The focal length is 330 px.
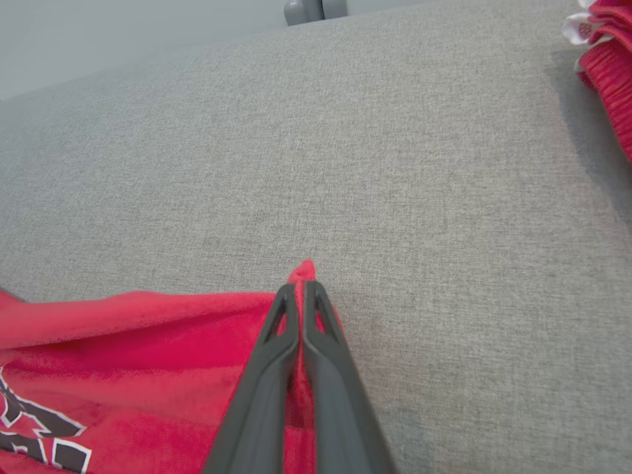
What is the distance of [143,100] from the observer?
311 mm

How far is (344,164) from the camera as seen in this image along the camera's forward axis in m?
0.202

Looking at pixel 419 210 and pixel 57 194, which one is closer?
pixel 419 210

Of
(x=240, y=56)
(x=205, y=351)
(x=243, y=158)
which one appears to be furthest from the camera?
(x=240, y=56)

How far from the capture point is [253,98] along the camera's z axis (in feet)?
0.859

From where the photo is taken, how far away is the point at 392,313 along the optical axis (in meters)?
0.155

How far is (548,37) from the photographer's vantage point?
220 mm

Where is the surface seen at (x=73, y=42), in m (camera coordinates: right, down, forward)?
(-0.570, -0.459, 0.708)

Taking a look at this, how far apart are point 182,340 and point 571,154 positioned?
215 mm

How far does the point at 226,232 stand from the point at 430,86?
165mm

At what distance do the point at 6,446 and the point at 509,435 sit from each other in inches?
10.03

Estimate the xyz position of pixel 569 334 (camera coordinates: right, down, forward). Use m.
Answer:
(0.102, 0.039, 0.135)

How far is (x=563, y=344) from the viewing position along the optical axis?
5.29 inches

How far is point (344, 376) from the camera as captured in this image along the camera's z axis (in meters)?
0.068

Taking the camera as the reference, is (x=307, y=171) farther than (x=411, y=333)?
Yes

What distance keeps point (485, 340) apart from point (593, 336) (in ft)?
0.130

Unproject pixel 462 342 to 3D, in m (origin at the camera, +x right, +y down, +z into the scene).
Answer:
(0.063, 0.045, 0.144)

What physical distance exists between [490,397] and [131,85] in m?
0.413

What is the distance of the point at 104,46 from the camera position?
71.0 cm

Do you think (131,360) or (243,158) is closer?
(131,360)

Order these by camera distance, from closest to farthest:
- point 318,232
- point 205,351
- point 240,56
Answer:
point 205,351 < point 318,232 < point 240,56

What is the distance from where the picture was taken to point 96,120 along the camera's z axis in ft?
1.039

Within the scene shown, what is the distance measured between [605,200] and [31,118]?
21.32 inches
